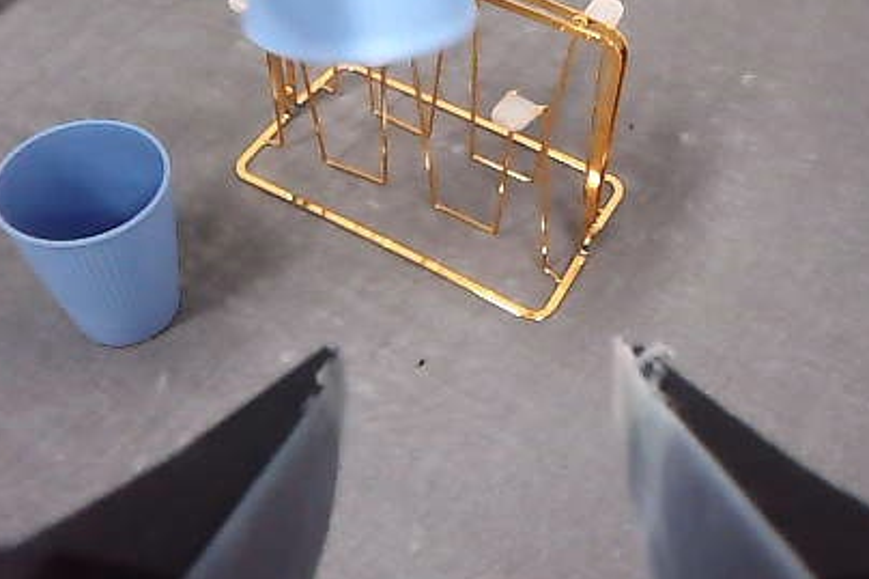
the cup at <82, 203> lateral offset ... left 22.1cm
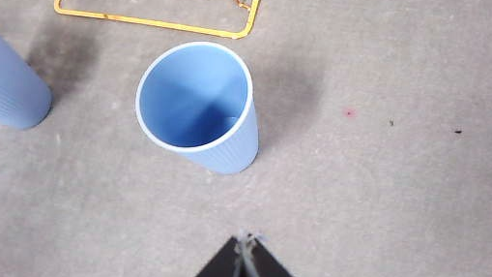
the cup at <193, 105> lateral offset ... left 4.5cm
